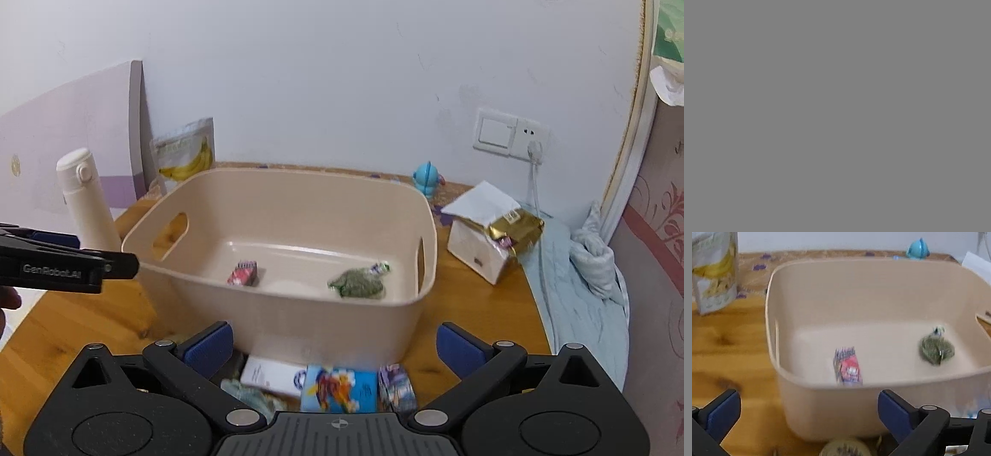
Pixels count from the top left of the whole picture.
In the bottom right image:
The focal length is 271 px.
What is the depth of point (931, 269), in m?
0.370
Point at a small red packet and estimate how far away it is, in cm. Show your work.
Position in the image: (848, 370)
Opposite edges: (834, 369), (858, 364)
Size in pixels = sqrt((858 - 834)^2 + (369 - 364)^2) = 25 px
Real size ≈ 3.1 cm
Distance = focal length * real size / size in pixels = 271 * 3.1 / 25 = 33.6 cm
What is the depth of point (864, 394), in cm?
20.0
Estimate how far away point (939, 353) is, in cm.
34.7
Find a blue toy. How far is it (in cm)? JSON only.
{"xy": [918, 249], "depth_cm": 56.8}
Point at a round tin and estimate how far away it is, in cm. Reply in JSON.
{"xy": [847, 453], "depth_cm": 24.8}
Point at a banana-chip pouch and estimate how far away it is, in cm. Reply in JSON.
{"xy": [713, 266], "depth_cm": 41.5}
